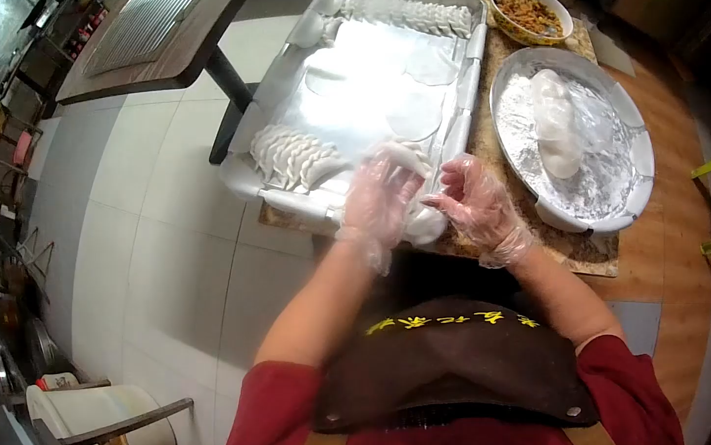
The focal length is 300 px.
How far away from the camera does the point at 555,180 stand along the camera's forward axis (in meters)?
0.459

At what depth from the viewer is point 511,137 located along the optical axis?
458 millimetres

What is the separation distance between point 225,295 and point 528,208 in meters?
0.996

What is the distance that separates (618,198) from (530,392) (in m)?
0.493

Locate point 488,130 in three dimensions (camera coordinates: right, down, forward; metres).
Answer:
(0.241, -0.168, 0.493)

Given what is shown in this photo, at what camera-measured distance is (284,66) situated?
0.559 m

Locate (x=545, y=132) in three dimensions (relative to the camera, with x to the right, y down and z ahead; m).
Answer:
(0.330, -0.157, 0.433)

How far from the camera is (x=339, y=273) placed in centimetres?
34.7

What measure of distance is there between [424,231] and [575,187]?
0.317 m

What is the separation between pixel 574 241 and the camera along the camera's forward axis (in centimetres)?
43.6

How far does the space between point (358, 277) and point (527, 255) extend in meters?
0.208

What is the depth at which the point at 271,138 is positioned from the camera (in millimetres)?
524

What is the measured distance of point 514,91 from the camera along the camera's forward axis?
470mm

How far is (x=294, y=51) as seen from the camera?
0.561 meters

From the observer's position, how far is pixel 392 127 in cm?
52.6

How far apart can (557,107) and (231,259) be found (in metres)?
1.074

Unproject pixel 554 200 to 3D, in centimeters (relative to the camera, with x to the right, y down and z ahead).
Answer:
(35.6, -3.9, 45.3)

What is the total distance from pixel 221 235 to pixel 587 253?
111.6cm
